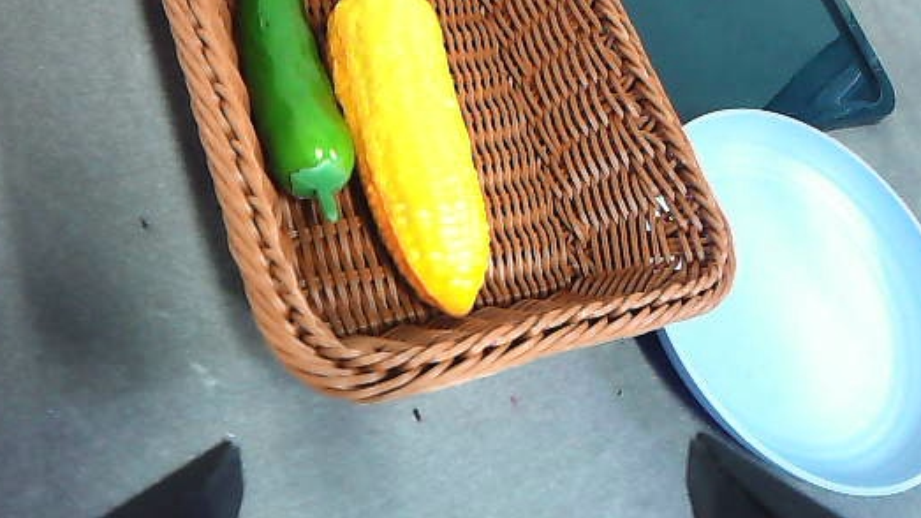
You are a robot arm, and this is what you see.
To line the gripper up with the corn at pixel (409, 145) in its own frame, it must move 0.9 cm up.
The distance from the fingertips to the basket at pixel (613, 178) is 25.2 cm.
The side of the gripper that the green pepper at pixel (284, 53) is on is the left.
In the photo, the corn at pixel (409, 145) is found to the left of the gripper.
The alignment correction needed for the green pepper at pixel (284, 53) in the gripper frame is 7.2 cm left and 4.0 cm up.
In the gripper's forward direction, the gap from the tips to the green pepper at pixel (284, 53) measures 21.3 cm.
